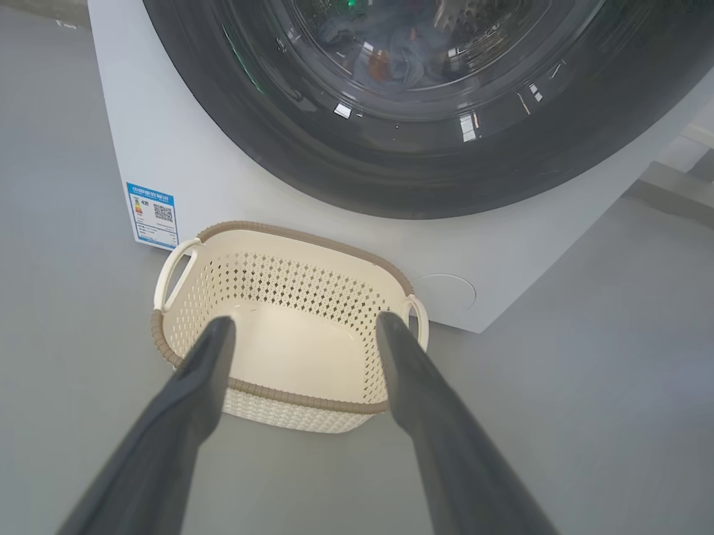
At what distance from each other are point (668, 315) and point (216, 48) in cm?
101.8

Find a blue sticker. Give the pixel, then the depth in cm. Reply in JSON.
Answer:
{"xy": [154, 216], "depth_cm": 48.1}

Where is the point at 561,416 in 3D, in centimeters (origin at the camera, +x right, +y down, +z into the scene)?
(30.2, 22.1, 57.2)

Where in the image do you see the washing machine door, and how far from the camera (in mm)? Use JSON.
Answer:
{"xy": [361, 171], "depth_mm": 372}

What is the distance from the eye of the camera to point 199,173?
0.42 meters

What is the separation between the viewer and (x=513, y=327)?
0.67 m

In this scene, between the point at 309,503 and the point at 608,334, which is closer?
the point at 309,503

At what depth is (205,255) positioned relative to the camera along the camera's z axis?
0.43 metres

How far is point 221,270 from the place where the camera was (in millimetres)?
478

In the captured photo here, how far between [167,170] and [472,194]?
13.87 inches

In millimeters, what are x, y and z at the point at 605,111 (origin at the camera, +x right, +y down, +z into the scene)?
(205, -130, 315)

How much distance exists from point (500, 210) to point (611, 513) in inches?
16.37

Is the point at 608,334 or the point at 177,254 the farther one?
the point at 608,334

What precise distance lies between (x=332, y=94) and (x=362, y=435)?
39.6 centimetres

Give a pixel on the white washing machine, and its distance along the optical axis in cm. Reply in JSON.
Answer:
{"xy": [197, 171], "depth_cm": 42.2}

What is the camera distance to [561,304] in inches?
30.01

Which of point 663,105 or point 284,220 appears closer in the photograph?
point 663,105

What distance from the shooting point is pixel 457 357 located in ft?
1.93

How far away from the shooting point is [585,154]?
1.113 feet

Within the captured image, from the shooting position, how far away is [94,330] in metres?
0.43

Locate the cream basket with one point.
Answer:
(301,394)
